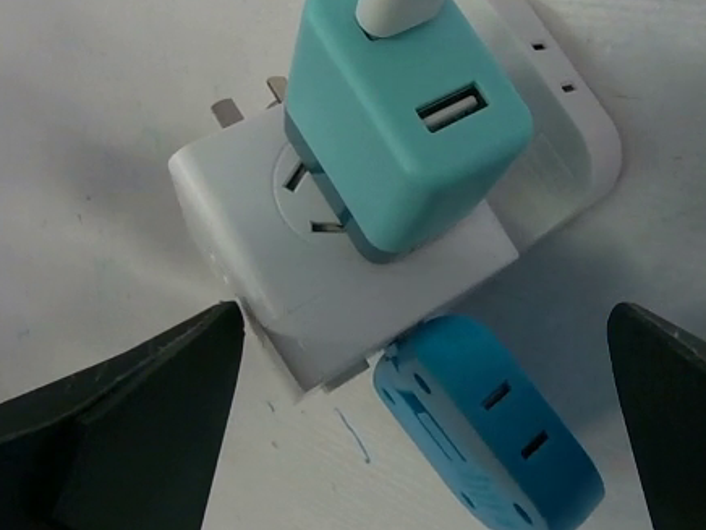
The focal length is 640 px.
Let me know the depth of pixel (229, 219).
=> 136 mm
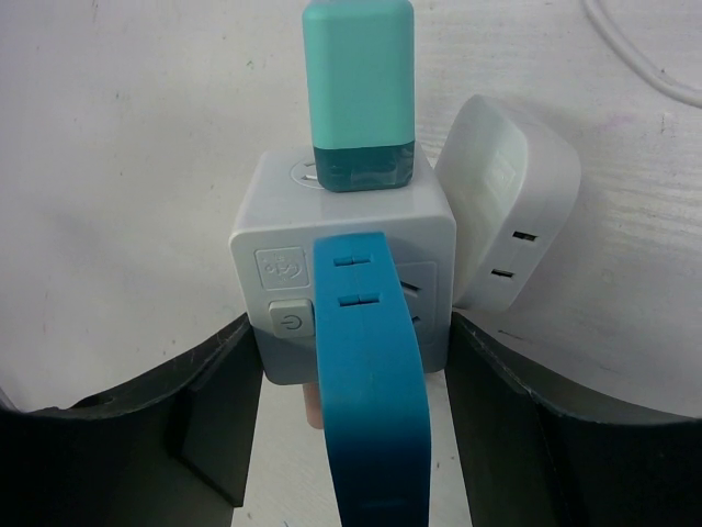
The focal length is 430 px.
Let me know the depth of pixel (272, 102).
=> 234 mm
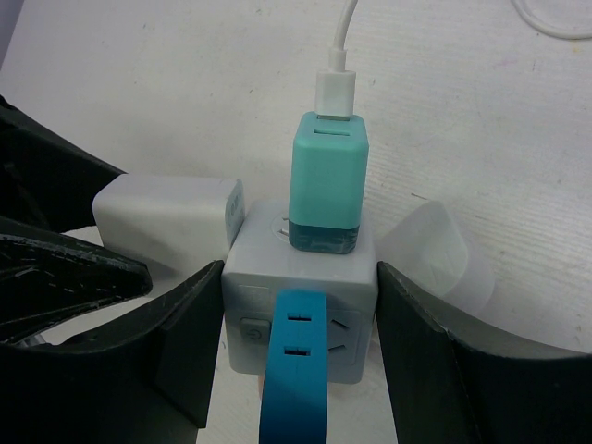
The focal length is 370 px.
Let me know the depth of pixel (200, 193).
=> 147 mm
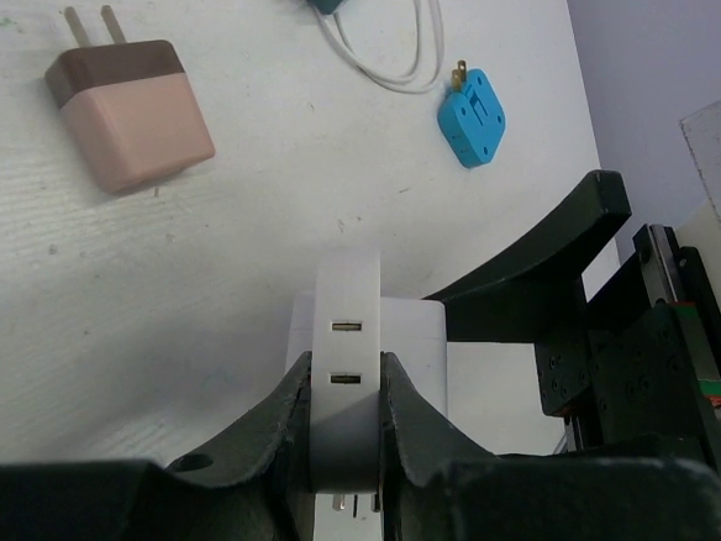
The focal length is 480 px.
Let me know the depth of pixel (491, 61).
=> 411 mm
